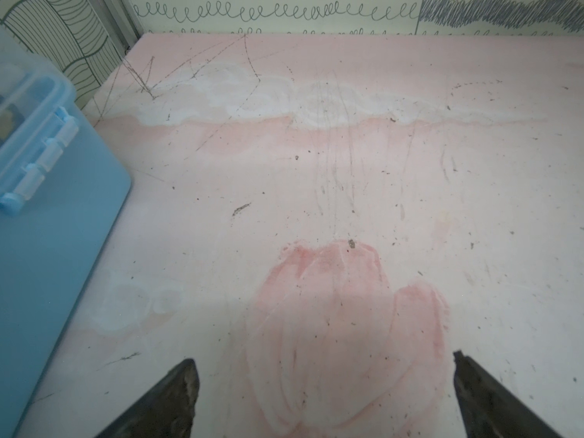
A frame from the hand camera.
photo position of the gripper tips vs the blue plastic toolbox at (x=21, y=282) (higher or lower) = lower
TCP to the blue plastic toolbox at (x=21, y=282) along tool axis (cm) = 3.4
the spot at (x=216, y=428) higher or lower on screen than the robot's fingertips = lower
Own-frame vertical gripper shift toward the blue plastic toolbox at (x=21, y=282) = up
